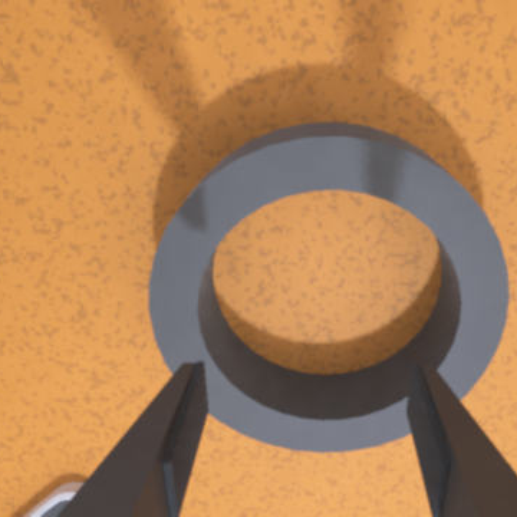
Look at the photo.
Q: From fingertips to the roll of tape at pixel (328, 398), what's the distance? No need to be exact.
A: 7 centimeters
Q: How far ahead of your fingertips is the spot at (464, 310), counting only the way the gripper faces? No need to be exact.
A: 4 centimeters
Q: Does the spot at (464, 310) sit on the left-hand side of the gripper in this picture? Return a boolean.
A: False
